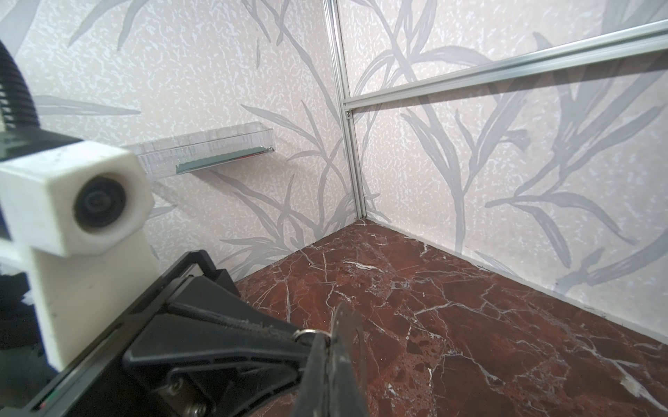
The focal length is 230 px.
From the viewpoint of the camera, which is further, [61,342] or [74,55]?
[74,55]

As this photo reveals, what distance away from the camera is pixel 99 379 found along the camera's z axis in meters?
0.087

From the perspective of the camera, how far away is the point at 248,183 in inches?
28.62

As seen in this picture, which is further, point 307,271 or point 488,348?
point 307,271

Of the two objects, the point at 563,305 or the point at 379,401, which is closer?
the point at 379,401

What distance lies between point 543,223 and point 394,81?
0.456 m

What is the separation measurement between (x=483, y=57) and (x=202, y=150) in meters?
0.634

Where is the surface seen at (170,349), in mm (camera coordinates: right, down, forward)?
(-63, 53, 96)

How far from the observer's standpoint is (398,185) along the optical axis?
2.448 feet

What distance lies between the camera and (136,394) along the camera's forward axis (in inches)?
3.89

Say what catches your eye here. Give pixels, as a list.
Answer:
- keyring (347, 321)

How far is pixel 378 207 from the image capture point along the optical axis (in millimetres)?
872

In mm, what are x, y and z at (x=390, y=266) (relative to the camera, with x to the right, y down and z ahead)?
(171, 139, 616)

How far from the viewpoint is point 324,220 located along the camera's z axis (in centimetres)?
89.1

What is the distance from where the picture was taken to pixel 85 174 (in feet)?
0.248

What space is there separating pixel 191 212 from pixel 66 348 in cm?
63.6

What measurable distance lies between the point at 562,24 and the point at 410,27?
11.22 inches

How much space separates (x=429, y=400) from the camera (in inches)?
13.24
